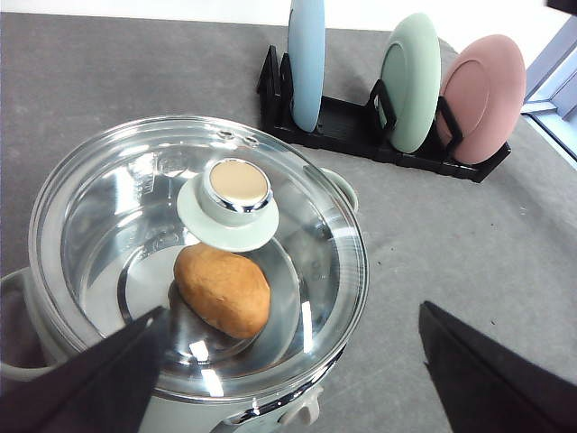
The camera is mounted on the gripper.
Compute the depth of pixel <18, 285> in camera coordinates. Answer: about 26.0 centimeters
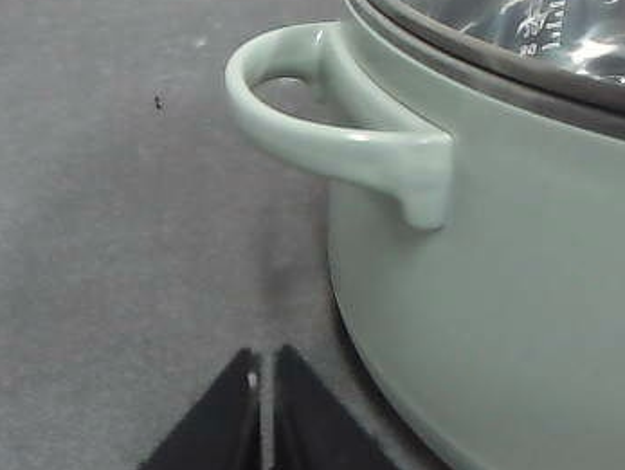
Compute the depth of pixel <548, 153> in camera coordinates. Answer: about 16.0 centimeters
